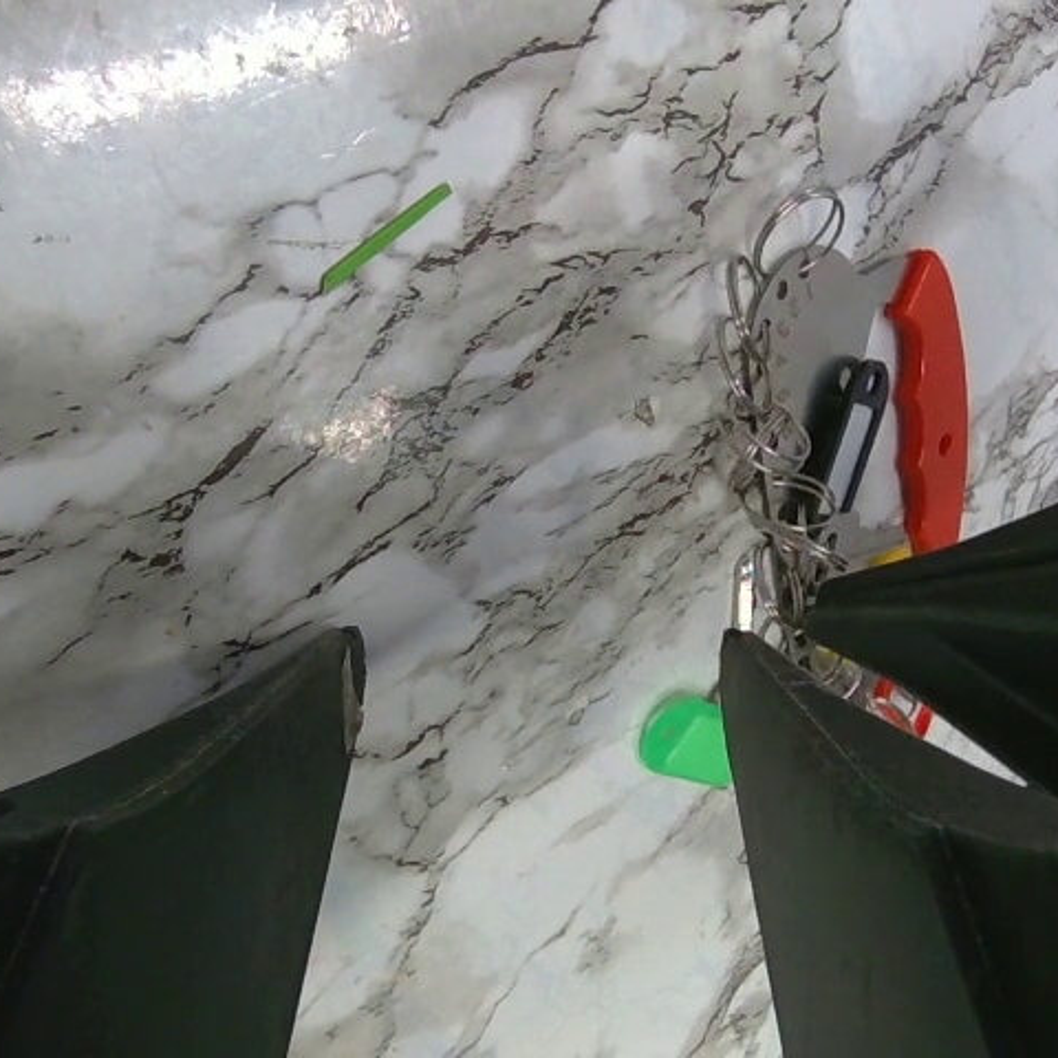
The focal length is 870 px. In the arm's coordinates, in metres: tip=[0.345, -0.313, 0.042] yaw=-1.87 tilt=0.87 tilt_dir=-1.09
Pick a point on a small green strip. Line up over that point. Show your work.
Small green strip: at (395, 230)
Going straight down, the gripper lands at: (461, 607)
Error right in the image: about -0.011 m
Error up in the image: about 0.069 m
Image right, in the arm's axes = (cos(yaw), sin(yaw)) = (cos(-1.87), sin(-1.87)) = (-0.295, -0.956)
Image up, in the arm's axes = (-sin(yaw), cos(yaw)) = (0.956, -0.295)
Move = error right * image right + error up * image up = -0.011 * (-0.295, -0.956) + 0.069 * (0.956, -0.295) = (0.069, -0.010) m
Goal = tip + move = (0.345, -0.313) + (0.069, -0.010) = (0.414, -0.323) m
Distance to move = sqrt(0.069^2 + (-0.010)^2) = 0.070 m
Lined up before the move (within 0.02 m)? 0.070 >= 0.02, so no
